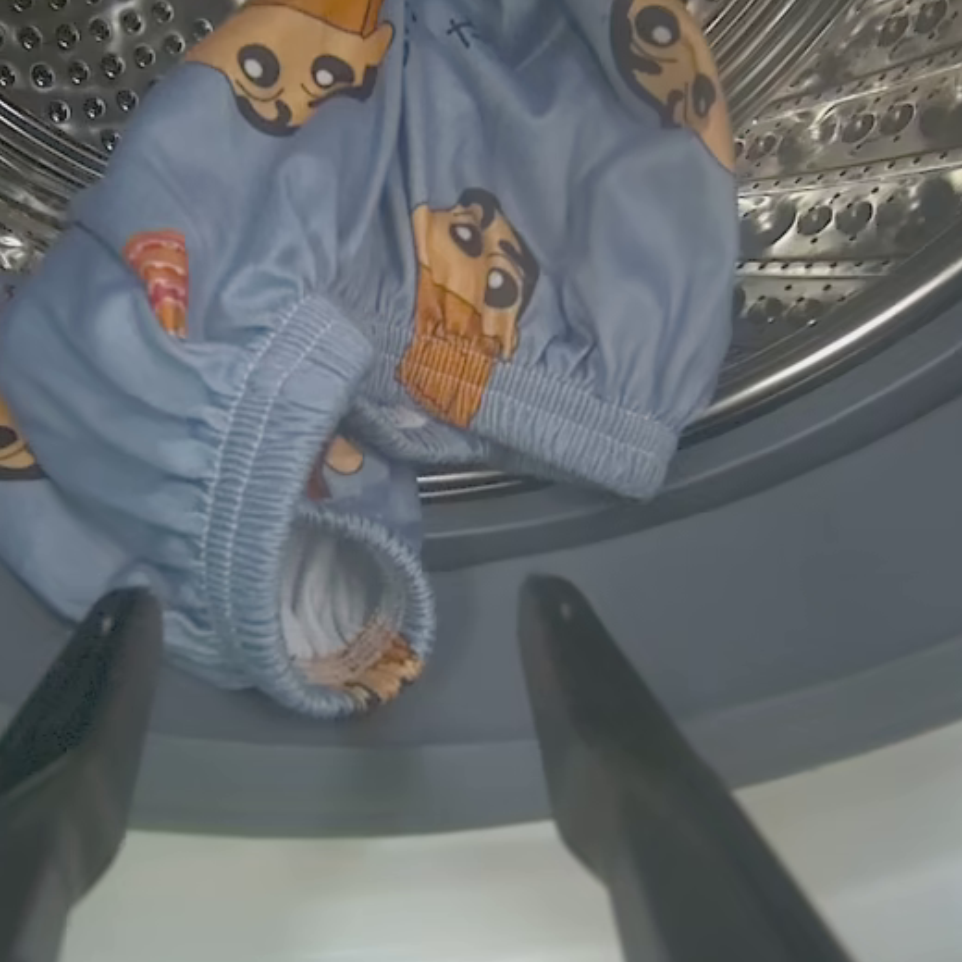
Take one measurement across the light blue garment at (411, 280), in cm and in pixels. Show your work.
Physical span ≈ 16.0 cm
Opposite edges: (115, 567), (687, 14)
Span in the image = √((687 − 115)² + (567 − 14)²) = 796 px
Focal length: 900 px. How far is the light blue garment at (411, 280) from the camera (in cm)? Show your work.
Depth = focal length × physical span ÷ span in the image = 900 × 16.0 ÷ 796 = 18.1 cm
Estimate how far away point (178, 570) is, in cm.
15.6
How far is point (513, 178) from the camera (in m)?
0.185
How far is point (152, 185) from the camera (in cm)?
15.9
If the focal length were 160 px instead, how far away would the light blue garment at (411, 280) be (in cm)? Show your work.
Depth = focal length × physical span ÷ span in the image = 160 × 16.0 ÷ 796 = 3.2 cm
